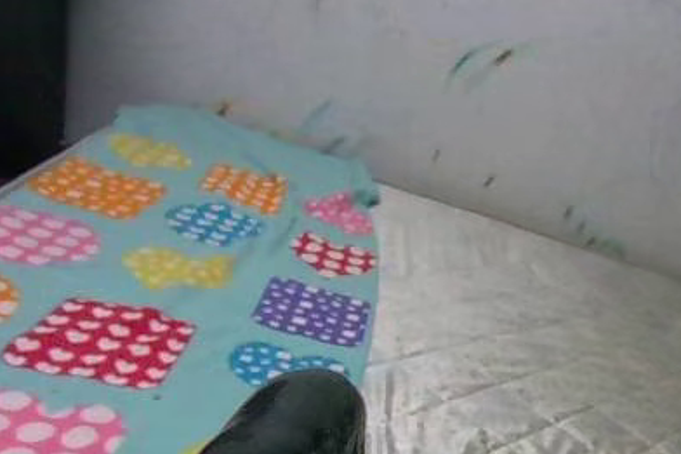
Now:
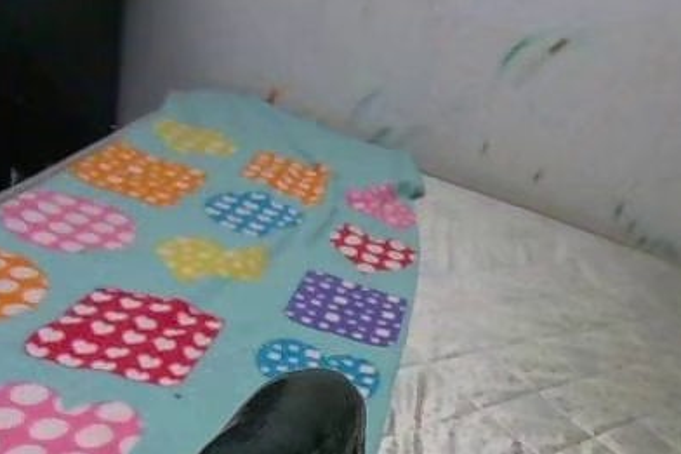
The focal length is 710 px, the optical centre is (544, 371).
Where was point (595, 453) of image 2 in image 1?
[556, 438]
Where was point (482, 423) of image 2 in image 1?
[448, 414]
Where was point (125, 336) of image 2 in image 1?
[100, 343]
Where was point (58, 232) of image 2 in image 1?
[23, 246]
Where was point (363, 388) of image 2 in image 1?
hidden
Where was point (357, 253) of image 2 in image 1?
[318, 259]
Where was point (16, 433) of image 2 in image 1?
[3, 437]
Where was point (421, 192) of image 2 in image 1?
[376, 200]
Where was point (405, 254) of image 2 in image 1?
[365, 260]
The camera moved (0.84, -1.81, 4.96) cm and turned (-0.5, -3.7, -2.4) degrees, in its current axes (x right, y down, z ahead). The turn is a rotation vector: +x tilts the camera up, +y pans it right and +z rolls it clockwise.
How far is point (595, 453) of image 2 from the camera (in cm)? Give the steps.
Same point in image 1: (556, 438)
Lens distortion: small
Corrected for the turn = (556, 438) rotated by (0.5, 3.7, 2.4) degrees = (599, 433)
Parallax in y = 433 - 453 = -20 px
Pixels from centre = 433 - 371 = 62 px
Depth = (focal length * move down - pixels from centre * move ahead) / parallax = (710 * (-1.81) - 62 * 4.96) / (-20) = (-1285.1 - 307.52) / (-20) = -1592.62 / (-20) = 79.6 cm
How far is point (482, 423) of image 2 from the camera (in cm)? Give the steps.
Same point in image 1: (448, 414)
Lens distortion: small
Corrected for the turn = (448, 414) rotated by (0.5, 3.7, 2.4) degrees = (493, 404)
Parallax in y = 404 - 423 = -19 px
Pixels from centre = 404 - 371 = 33 px
Depth = (focal length * move down - pixels from centre * move ahead) / parallax = (710 * (-1.81) - 33 * 4.96) / (-19) = (-1285.1 - 163.68) / (-19) = -1448.78 / (-19) = 76.3 cm
